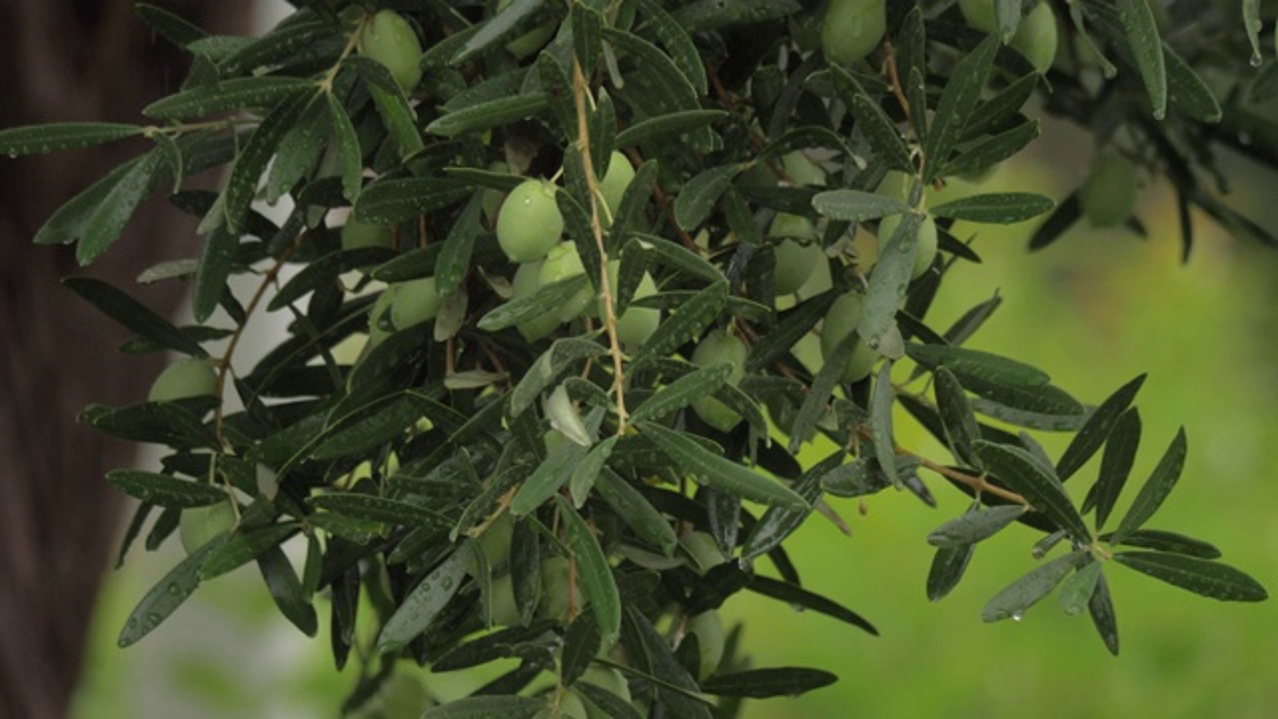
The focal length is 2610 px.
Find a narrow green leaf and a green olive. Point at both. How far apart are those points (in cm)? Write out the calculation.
Narrow green leaf: at (226, 96), depth ≈ 75.6 cm
Green olive: at (715, 356), depth ≈ 75.6 cm
Difference in the image plane ≈ 16.1 cm
Depth difference = 75.6 − 75.6 = 0.0 cm
Straight-line distance = √(difference in the image plane² + depth difference²) = √(16.1² + 0.0²) = 16.1 cm
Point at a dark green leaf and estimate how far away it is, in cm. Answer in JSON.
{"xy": [1195, 576], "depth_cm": 73.9}
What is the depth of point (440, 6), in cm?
76.6
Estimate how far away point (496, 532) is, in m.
0.761
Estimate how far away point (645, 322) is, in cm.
70.9
